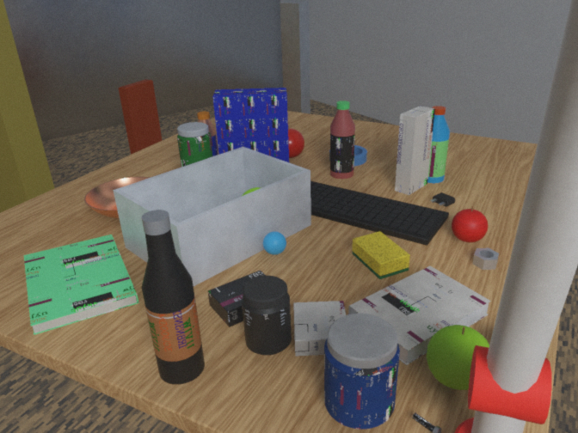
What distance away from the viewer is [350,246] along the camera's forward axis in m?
0.95

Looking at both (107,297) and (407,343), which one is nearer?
(407,343)

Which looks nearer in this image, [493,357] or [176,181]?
[493,357]

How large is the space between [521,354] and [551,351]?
1.054ft

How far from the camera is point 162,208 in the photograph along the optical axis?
99.1cm

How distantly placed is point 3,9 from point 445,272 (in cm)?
168.8

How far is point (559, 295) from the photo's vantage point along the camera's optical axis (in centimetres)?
37.3

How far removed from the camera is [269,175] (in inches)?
41.47

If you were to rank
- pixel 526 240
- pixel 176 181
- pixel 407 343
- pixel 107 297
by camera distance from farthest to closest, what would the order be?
pixel 176 181 → pixel 107 297 → pixel 407 343 → pixel 526 240

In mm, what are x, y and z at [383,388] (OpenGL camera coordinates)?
(104, -191, -556)

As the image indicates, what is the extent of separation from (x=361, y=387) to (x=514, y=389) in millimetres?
164

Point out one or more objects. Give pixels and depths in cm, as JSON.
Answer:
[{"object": "ball", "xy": [274, 243], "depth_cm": 90.5}, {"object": "nut", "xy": [485, 259], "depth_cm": 85.6}, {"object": "box", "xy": [315, 325], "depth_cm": 70.9}]

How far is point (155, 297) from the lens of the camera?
597 millimetres

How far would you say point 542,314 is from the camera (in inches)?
15.14

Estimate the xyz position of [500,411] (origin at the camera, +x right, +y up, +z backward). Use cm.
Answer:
(19.6, -18.1, -46.0)

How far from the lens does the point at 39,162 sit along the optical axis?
6.414ft

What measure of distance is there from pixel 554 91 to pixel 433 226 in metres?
0.69

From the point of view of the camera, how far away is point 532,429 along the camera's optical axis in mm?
573
